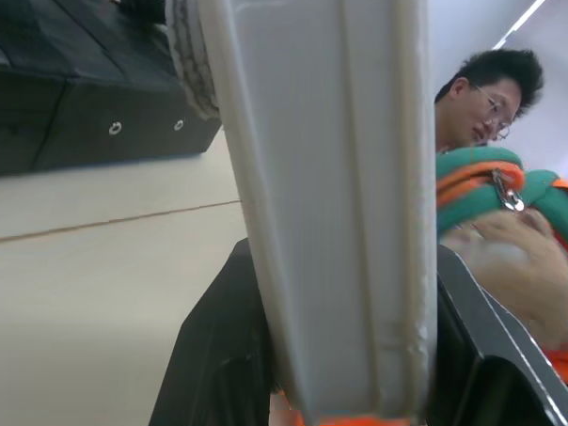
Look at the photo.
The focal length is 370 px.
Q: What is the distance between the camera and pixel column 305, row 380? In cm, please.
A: Roughly 6.2 cm
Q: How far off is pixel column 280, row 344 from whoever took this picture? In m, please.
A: Roughly 0.062 m
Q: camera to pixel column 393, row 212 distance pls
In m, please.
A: Roughly 0.055 m
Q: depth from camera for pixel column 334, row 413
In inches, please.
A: Roughly 2.5 in
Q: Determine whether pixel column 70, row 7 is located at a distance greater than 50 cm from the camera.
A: No
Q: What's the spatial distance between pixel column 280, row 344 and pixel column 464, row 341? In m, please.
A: Roughly 0.029 m
